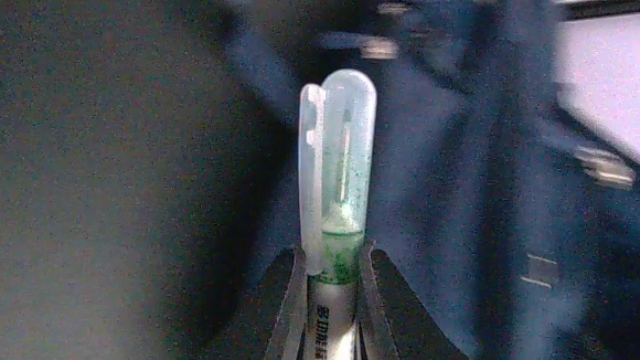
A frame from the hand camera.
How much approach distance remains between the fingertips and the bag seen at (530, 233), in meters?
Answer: Roughly 0.076 m.
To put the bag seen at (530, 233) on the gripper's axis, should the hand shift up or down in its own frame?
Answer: Down.
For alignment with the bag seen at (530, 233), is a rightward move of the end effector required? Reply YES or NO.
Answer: YES.
